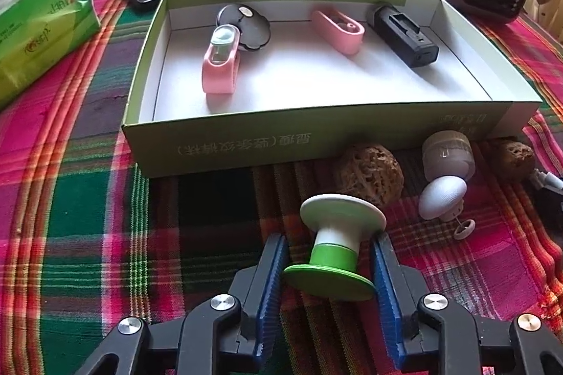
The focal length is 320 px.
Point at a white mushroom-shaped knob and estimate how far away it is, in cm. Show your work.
Position in the image: (441, 197)
Endpoints: (441, 217), (443, 176)
Size in pixels = sqrt((443 - 441)**2 + (217 - 176)**2) = 41 px
Actual size ~ 1.8 cm
Depth = focal length * actual size / size in pixels = 320 * 1.8 / 41 = 14.0 cm
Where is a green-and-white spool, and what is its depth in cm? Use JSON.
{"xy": [335, 247], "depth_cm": 10.7}
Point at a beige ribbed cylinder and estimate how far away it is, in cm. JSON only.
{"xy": [448, 154], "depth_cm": 14.5}
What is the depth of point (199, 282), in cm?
11.3
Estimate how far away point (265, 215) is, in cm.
13.7
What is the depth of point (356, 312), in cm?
11.6
